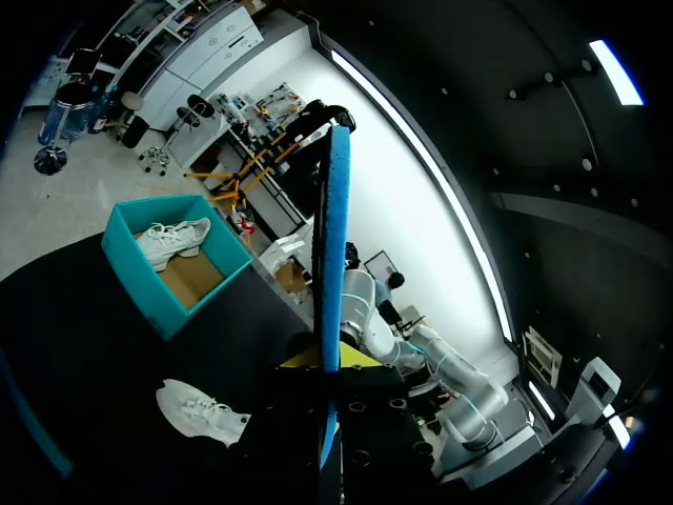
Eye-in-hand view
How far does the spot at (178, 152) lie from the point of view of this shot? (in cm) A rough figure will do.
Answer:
207
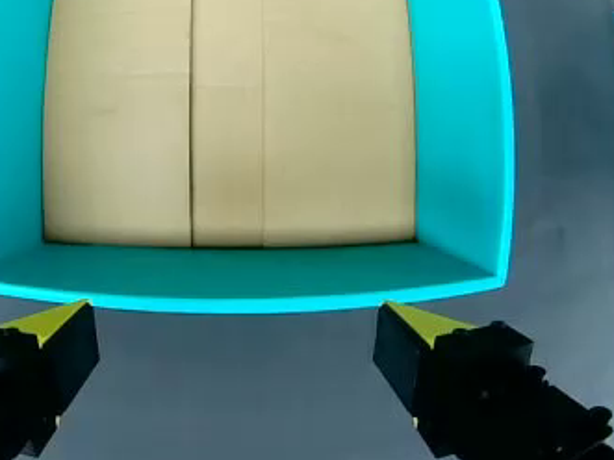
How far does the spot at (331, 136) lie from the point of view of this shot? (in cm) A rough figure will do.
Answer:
34
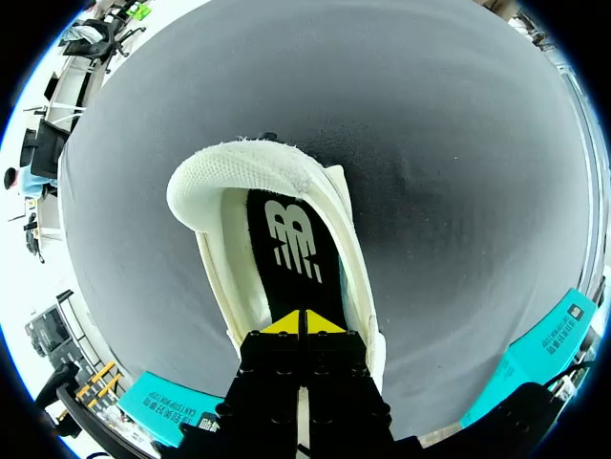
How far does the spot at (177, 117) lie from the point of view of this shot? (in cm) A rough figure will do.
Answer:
16
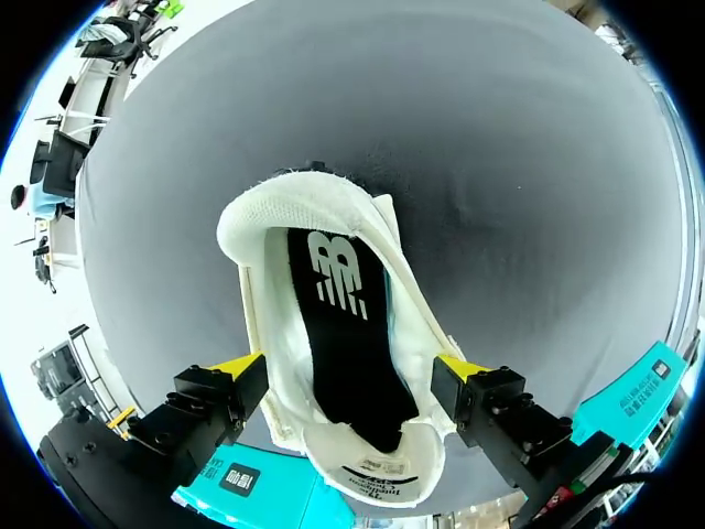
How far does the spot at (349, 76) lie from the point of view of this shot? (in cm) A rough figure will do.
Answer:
15
